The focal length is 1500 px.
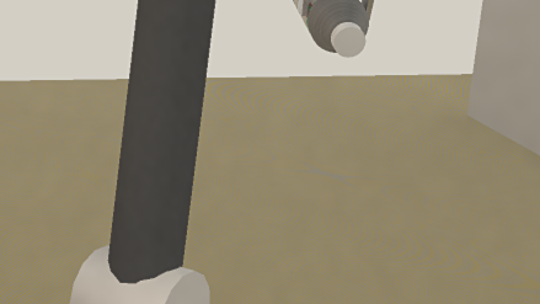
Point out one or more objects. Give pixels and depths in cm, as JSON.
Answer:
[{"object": "bottle", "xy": [333, 11], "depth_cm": 140.3}]

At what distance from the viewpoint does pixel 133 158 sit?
1.19 meters

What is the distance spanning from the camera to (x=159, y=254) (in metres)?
1.20

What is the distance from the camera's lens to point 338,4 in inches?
55.39

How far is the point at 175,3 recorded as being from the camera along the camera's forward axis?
1162 millimetres
